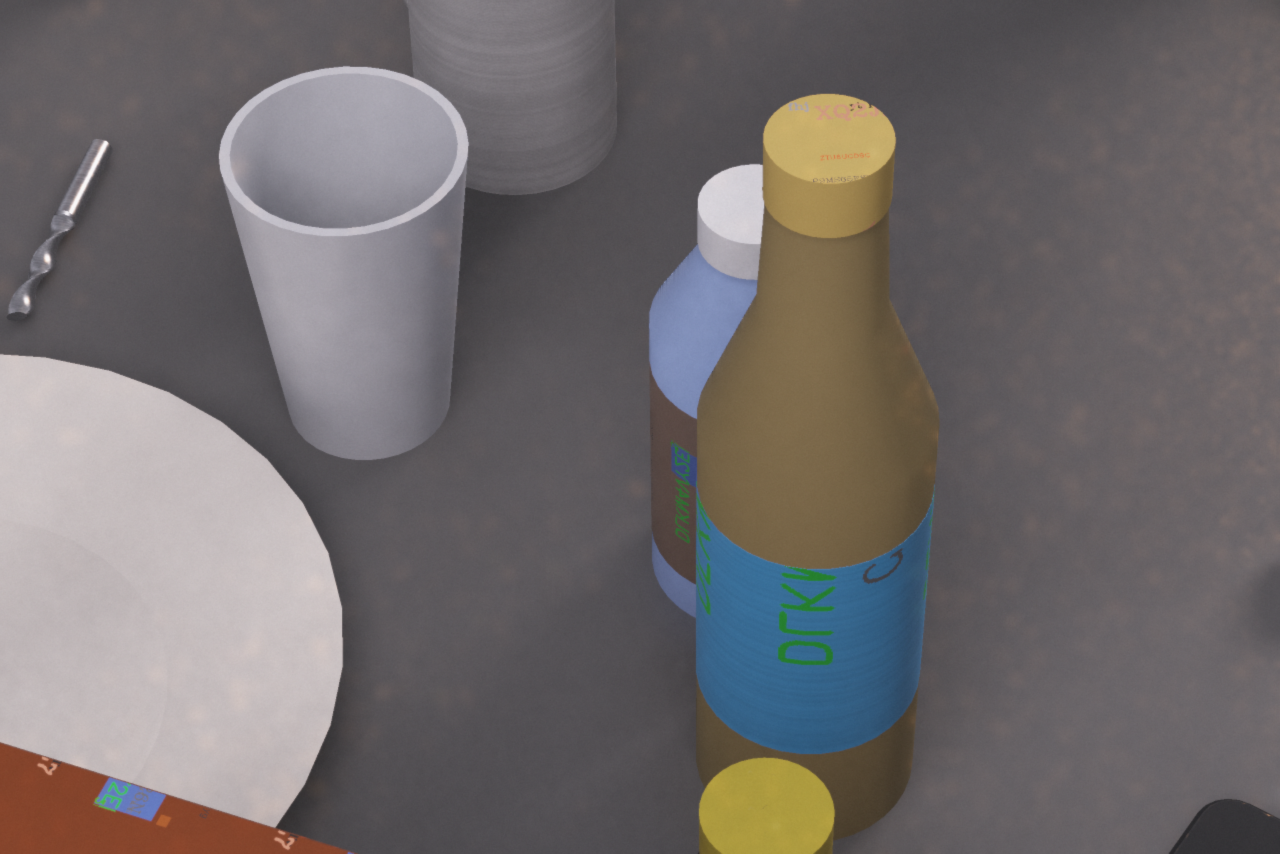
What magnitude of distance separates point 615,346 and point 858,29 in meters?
0.17

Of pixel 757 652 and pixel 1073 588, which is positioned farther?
pixel 1073 588

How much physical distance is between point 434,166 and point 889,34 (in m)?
0.22

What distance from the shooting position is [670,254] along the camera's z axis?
42.26 inches

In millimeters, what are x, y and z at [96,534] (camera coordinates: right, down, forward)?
(-159, 31, 989)

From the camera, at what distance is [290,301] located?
0.96 m

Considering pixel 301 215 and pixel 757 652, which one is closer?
pixel 757 652

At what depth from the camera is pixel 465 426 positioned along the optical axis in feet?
3.36

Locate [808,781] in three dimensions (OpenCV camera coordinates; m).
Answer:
(0.038, 0.079, 0.755)

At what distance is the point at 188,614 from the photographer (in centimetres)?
96.6

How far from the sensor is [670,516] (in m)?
0.95

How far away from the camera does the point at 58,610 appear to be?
0.97 m

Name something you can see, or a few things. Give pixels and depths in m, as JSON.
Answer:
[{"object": "bottle", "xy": [817, 482], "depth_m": 0.814}]

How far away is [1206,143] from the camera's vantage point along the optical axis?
1106 millimetres

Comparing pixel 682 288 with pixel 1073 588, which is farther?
pixel 1073 588

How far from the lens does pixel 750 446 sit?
2.679 ft

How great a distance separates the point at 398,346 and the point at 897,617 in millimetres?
191

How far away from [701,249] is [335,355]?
5.41 inches
